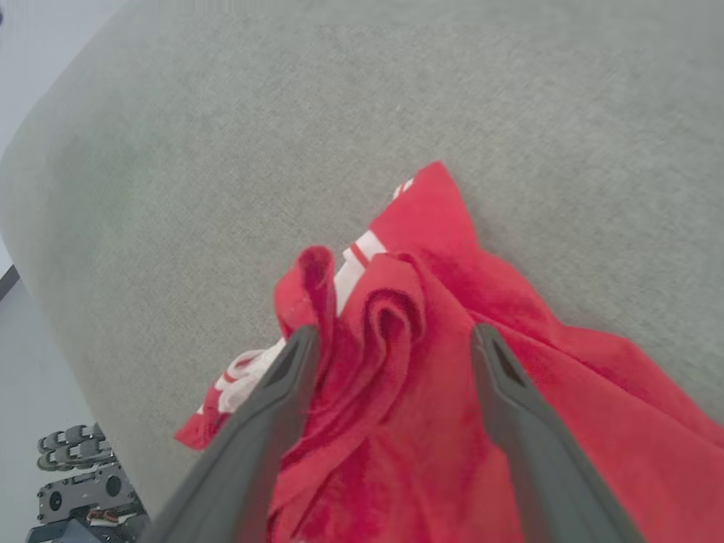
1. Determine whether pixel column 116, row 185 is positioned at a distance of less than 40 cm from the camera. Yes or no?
yes
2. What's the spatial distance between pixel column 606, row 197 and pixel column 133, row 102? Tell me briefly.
Pixel column 133, row 102 lies at a distance from pixel column 606, row 197 of about 37.1 cm.
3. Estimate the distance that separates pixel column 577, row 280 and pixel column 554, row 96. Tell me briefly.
The Euclidean distance from pixel column 577, row 280 to pixel column 554, row 96 measures 10.4 cm.
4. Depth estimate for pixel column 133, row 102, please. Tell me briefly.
Looking through the camera, pixel column 133, row 102 is about 32.9 cm away.
